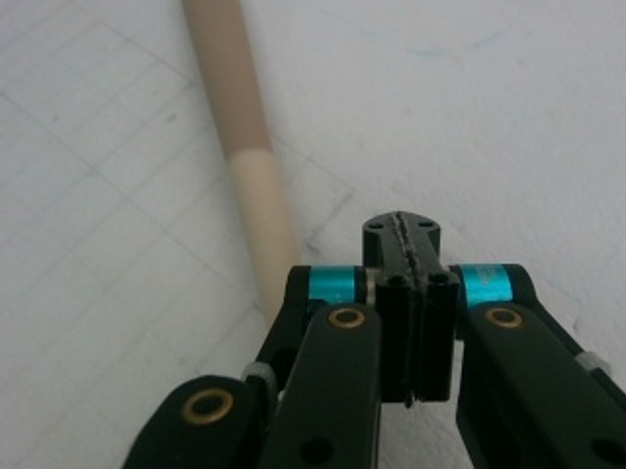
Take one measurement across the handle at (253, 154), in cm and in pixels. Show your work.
Physical size ≈ 1.5 cm
Edges: (227, 161), (271, 150)
Size in pixels = sqrt((271 - 227)^2 + (161 - 150)^2) = 45 px
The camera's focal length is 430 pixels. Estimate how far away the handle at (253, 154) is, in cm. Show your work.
Depth = focal length * physical size / size in pixels = 430 * 1.5 / 45 = 14.3 cm
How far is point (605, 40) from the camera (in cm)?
15.8
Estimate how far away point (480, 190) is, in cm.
13.4
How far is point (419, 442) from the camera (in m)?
0.105
